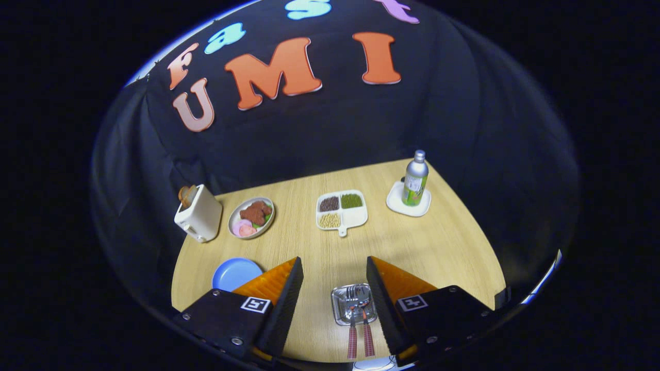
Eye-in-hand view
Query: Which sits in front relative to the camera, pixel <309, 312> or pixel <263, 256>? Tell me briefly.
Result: Pixel <309, 312>, it seems.
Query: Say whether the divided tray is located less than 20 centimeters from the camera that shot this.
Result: no
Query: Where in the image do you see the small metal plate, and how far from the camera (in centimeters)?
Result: <341, 308>, 25.9 centimeters
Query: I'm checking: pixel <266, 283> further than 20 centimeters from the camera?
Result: no
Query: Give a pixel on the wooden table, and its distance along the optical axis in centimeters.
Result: <444, 242>, 35.7 centimeters
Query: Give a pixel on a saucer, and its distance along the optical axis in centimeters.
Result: <396, 205>, 50.4 centimeters
